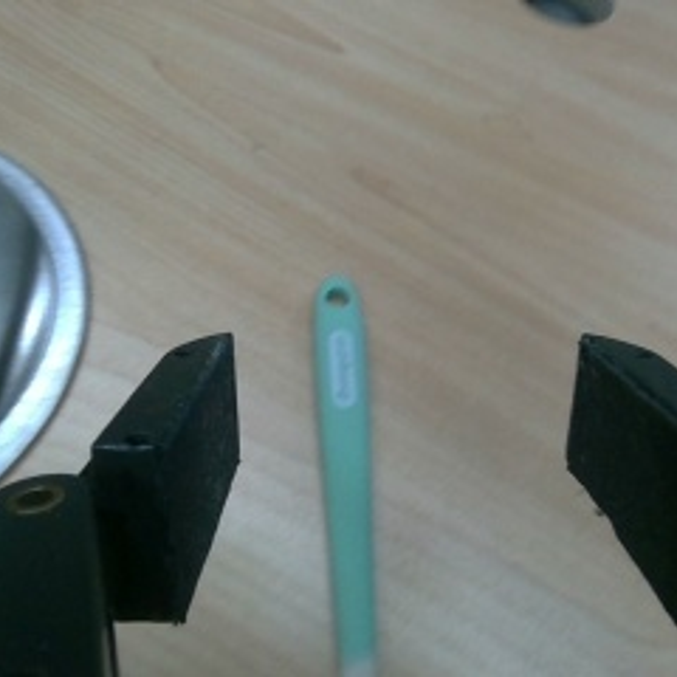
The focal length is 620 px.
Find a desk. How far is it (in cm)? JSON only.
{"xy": [605, 170], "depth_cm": 23.9}
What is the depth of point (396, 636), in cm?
15.6
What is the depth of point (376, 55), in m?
0.252
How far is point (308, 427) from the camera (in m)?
0.178
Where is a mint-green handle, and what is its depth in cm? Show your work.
Position in the image: (348, 466)
Opposite edges: (322, 478), (370, 475)
Apparent span = √((370 - 322)² + (478 - 475)²) = 48 px
Real span ≈ 1.3 cm
Distance = focal length · real span / apparent span = 620 · 1.3 / 48 = 16.8 cm
